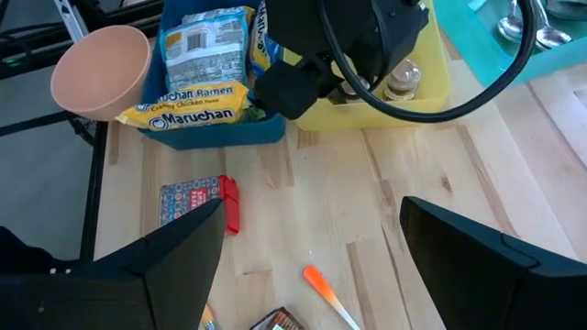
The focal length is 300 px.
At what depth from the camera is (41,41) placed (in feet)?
1.812

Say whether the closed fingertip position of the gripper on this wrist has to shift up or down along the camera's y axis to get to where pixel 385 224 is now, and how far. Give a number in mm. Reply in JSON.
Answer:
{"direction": "down", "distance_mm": 51}

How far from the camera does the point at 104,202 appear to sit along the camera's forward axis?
0.411 meters

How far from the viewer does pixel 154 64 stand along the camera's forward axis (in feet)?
1.338

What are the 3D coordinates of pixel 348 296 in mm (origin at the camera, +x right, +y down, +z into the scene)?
(60, 141, 313)

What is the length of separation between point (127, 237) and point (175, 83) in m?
0.213

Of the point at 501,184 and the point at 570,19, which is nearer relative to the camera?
the point at 501,184

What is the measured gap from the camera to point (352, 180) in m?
0.362

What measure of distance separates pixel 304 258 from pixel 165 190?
17.9 centimetres

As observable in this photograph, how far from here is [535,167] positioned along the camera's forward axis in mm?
330

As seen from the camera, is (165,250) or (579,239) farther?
(579,239)

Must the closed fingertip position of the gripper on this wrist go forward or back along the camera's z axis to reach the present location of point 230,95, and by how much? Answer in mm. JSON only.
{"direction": "forward", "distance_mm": 206}

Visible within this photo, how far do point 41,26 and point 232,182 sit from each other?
0.542m

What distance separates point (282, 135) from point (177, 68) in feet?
0.553

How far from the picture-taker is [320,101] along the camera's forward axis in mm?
332

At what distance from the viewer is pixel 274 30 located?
0.594ft

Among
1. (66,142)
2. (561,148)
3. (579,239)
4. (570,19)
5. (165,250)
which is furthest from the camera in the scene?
(66,142)

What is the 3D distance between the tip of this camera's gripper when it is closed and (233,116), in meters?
0.246

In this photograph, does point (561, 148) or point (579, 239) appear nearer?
point (579, 239)

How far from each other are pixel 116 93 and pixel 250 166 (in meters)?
0.246

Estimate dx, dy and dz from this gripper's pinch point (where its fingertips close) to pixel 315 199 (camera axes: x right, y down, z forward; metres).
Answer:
(0.017, 0.026, 0.251)

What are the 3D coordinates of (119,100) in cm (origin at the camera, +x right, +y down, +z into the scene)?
(-22.4, -8.1, 38.5)

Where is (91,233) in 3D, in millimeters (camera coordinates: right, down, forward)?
(-268, 94, 394)

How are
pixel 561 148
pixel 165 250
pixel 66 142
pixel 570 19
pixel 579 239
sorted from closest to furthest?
pixel 165 250, pixel 579 239, pixel 561 148, pixel 570 19, pixel 66 142

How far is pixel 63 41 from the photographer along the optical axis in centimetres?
55.4

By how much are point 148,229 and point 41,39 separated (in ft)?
1.497

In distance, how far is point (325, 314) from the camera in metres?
0.309
